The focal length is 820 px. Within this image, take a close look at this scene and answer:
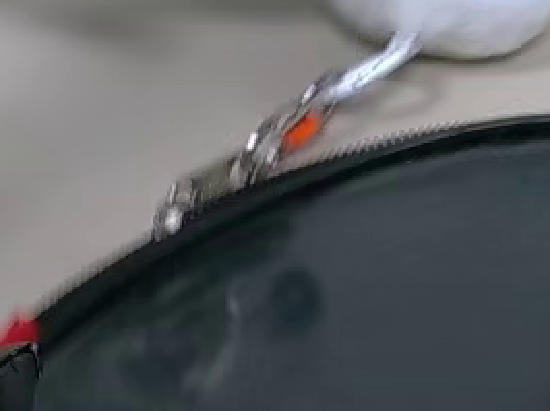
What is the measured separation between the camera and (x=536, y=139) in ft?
0.466

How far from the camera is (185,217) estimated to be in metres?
0.141

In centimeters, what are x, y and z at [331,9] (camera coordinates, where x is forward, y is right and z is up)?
(20.8, 1.4, 4.8)

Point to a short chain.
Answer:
(276, 133)

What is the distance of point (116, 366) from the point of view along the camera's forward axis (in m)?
0.120

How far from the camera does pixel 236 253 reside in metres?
0.135

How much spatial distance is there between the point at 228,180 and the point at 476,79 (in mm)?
59

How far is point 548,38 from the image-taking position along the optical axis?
18.7cm

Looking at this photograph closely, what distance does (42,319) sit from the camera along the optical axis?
0.121 meters

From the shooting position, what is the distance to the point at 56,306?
124 millimetres

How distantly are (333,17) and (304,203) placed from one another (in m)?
0.080

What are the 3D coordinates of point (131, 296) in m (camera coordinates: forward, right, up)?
(0.129, -0.023, -0.015)

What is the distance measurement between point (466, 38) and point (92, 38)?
9.6 cm

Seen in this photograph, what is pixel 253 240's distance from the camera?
0.448ft
